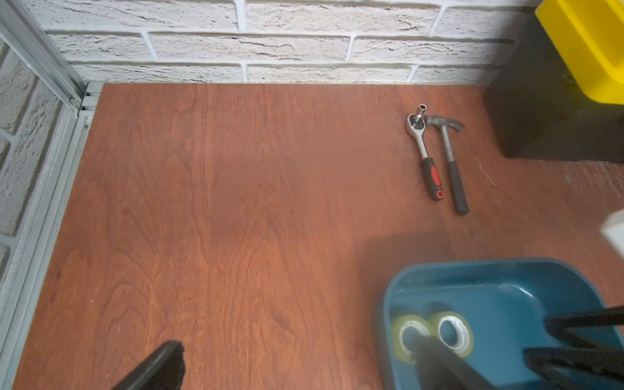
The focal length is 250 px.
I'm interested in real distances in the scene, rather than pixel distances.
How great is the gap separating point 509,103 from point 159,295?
57.6 centimetres

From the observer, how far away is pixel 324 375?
0.274 metres

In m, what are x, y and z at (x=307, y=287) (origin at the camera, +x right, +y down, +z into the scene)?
(-0.007, 0.110, 0.312)

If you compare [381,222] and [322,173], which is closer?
[381,222]

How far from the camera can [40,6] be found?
33.9 centimetres

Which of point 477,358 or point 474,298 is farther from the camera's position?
point 474,298

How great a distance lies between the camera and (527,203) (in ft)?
1.306

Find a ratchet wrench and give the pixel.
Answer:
[424, 155]

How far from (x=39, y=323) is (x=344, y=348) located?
1.145 ft

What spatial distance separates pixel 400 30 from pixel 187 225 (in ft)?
1.440

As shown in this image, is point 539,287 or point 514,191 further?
point 514,191

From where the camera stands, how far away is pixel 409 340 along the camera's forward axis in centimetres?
28.8

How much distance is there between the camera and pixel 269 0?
0.367 meters

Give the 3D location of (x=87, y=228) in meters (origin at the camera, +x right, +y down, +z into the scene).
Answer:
(-0.296, 0.041, 0.316)

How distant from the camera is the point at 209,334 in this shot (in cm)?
27.8

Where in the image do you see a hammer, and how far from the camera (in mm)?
[452,168], 399 mm

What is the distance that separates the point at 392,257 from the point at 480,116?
1.042 ft

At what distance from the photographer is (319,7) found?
0.384 metres

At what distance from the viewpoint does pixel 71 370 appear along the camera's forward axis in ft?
0.824
